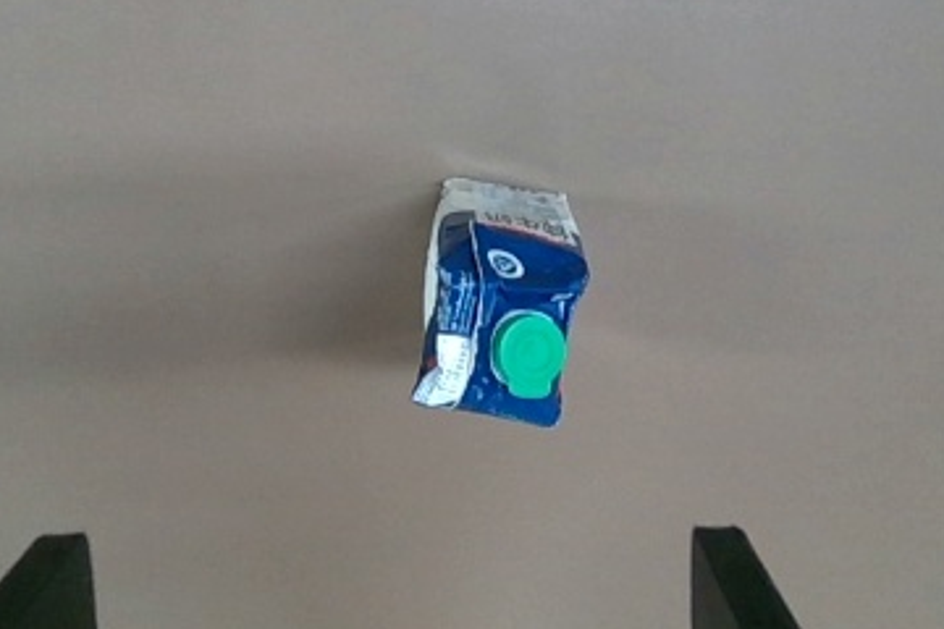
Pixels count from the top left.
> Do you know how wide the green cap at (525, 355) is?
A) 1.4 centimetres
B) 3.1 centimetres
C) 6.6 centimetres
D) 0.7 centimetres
B
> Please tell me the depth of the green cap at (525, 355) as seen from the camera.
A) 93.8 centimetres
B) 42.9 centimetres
B
